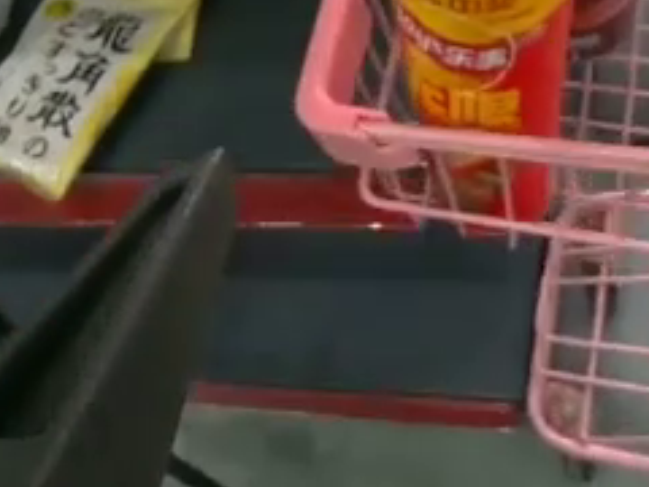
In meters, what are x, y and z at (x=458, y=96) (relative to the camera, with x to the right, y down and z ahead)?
(0.049, -0.054, 0.320)

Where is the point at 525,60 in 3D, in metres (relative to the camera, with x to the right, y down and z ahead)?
(0.069, -0.063, 0.298)

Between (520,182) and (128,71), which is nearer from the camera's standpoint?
(520,182)

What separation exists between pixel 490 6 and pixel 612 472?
0.78 metres

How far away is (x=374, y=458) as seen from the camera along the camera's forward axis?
103.6 centimetres

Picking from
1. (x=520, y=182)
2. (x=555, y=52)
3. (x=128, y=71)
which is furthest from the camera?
(x=128, y=71)

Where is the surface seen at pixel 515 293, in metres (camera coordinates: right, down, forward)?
(0.204, 0.055, 0.931)

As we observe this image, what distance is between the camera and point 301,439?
3.535ft

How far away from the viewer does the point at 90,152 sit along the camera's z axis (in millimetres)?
689

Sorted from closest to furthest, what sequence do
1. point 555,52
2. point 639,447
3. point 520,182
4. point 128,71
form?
point 555,52 → point 520,182 → point 128,71 → point 639,447

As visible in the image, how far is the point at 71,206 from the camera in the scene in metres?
0.70

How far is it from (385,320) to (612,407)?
26.2cm

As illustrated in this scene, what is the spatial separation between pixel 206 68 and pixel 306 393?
43.1 cm

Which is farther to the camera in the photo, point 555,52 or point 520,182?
point 520,182

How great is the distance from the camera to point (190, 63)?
0.70 meters

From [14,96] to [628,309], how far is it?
643mm

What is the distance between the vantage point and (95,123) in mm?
673

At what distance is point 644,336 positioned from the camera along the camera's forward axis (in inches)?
37.03

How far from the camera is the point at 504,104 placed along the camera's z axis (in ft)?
1.05

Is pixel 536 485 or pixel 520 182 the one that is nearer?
pixel 520 182

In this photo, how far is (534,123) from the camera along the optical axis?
0.34 metres

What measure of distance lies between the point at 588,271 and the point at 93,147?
0.54 m

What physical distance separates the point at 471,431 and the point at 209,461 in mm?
320
